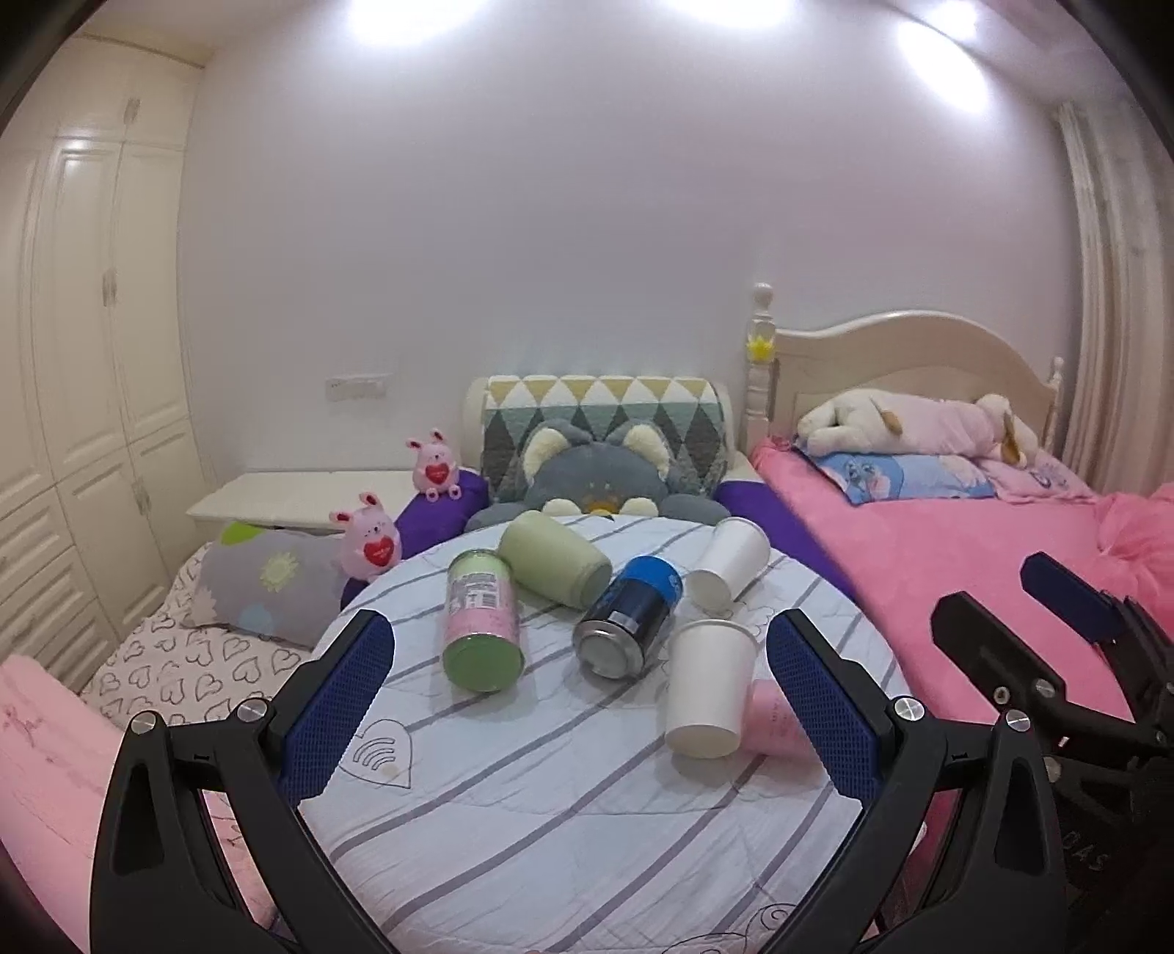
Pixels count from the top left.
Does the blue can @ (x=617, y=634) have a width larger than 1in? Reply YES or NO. YES
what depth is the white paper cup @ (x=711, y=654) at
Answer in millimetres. Somewhere near 300mm.
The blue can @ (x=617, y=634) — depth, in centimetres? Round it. Estimated at 34cm.
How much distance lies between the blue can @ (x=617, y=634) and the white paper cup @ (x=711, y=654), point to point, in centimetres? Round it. Just about 8cm.
